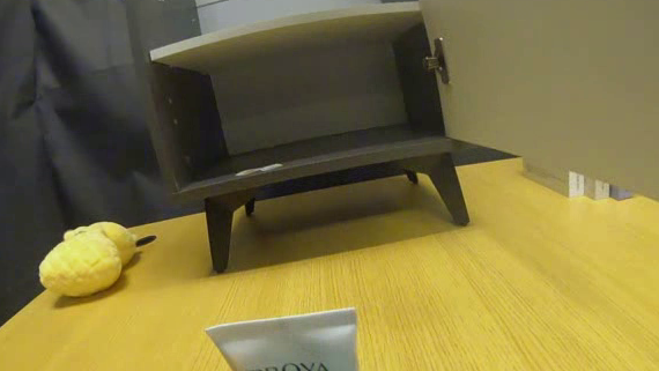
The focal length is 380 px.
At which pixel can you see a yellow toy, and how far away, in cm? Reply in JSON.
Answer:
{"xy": [87, 261], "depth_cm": 45.1}

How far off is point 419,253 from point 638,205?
1.207ft

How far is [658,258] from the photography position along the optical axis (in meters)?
0.277

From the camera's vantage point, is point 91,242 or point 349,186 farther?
point 349,186

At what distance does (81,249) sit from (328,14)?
0.480 meters

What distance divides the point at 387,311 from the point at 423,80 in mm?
354

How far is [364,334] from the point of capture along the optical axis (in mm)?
278

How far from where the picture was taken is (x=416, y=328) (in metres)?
0.272

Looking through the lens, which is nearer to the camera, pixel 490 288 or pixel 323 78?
pixel 490 288

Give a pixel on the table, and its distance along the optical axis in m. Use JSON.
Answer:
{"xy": [572, 313], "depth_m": 0.238}

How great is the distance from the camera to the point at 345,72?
25.07 inches

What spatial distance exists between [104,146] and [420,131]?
819mm

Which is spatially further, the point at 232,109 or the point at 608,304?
the point at 232,109

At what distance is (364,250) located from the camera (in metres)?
0.465

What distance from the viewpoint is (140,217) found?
3.002 feet

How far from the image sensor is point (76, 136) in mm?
876

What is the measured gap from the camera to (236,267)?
487 millimetres

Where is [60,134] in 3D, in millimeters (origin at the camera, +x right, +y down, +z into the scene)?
(-747, -202, 866)

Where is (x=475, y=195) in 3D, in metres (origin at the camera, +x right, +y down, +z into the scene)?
(0.250, 0.014, 0.619)
